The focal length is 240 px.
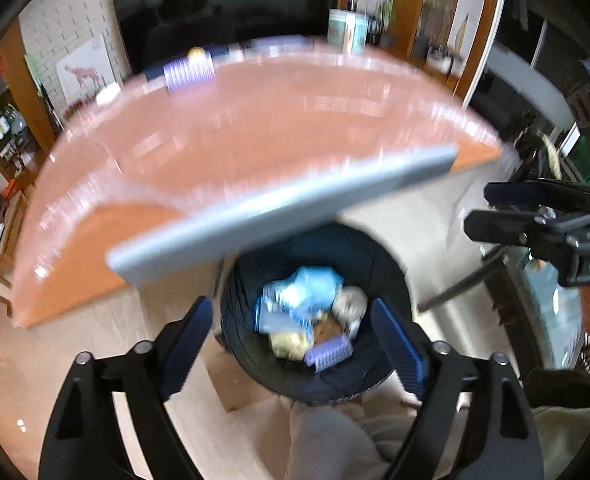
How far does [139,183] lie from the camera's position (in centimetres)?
16.2

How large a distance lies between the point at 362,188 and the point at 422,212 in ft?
4.057

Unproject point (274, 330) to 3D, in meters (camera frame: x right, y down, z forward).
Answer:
(-0.033, 0.142, 0.350)

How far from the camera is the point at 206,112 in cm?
21.4

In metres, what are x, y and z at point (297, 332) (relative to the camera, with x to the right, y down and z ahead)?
(0.004, 0.148, 0.355)

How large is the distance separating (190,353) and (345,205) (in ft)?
0.441

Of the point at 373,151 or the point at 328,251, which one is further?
the point at 328,251

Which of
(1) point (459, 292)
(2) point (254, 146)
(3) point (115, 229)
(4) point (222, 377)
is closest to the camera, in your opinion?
(3) point (115, 229)

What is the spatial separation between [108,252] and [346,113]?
0.253 m

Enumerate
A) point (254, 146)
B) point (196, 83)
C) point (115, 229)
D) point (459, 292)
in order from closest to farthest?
point (115, 229), point (254, 146), point (196, 83), point (459, 292)

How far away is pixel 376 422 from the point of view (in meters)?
0.414

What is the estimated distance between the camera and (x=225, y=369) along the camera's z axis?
410 millimetres

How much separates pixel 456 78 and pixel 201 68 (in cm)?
242.8

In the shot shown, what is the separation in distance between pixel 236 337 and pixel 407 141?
290 mm

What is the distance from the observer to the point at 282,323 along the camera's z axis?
35.0cm

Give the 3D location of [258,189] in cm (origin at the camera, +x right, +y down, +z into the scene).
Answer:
(-2.6, -3.6, 16.1)

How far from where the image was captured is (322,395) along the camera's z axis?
0.728 ft

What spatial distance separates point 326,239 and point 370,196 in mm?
180

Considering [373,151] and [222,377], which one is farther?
[222,377]

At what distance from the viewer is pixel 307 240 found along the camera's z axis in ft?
1.141

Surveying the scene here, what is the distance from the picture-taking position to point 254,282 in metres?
0.334

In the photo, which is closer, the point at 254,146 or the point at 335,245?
the point at 254,146

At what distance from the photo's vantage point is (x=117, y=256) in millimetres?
111
